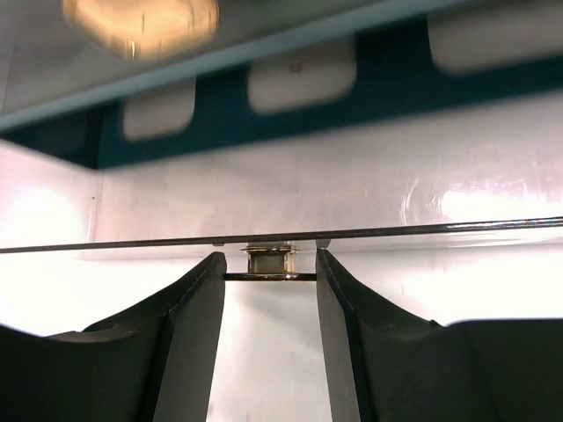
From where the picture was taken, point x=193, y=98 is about 9.4 inches away.
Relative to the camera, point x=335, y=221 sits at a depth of 7.3 inches.
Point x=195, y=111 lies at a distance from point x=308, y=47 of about 3.3 inches.
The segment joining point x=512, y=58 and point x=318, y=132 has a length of 3.9 inches.
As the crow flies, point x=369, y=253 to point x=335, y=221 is 1.0 inches.
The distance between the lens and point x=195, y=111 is 9.2 inches.
